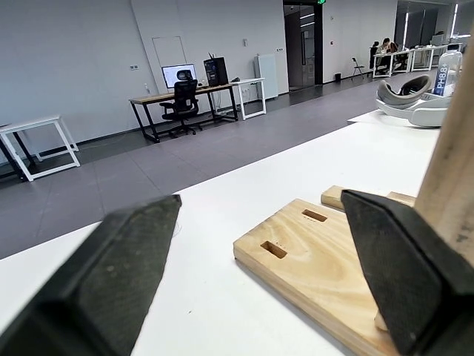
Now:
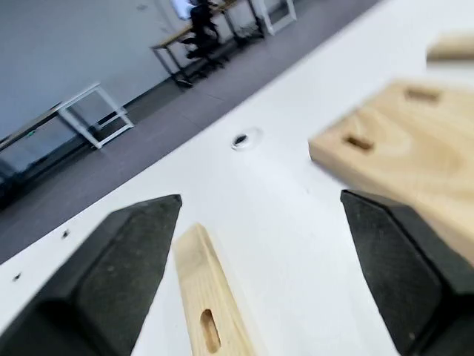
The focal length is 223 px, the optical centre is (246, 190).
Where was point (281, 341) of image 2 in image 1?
out of view
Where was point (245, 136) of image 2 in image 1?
hidden
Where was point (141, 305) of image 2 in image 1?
on the gripper
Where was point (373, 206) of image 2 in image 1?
on the gripper
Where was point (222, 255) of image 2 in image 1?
out of view
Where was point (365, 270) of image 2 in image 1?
on the gripper
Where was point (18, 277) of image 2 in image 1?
out of view
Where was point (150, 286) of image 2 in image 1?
on the gripper
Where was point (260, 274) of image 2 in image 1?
out of view
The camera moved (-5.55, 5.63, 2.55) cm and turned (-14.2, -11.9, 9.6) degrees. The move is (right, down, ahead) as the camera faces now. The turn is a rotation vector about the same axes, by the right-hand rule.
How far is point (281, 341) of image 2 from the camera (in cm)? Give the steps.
In image 1: out of view, so can't triangulate
Estimated depth ~ 16.4 cm
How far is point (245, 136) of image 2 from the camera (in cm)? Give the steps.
In image 1: hidden, so can't triangulate
Estimated depth ~ 39.9 cm
